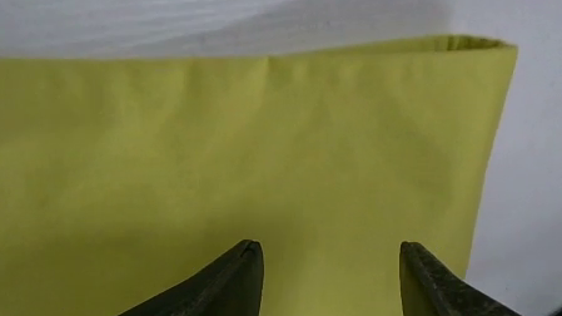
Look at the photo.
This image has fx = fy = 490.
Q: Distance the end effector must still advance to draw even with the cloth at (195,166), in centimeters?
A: 4.9 centimeters
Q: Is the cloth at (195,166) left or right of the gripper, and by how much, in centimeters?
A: 5.4 centimeters left
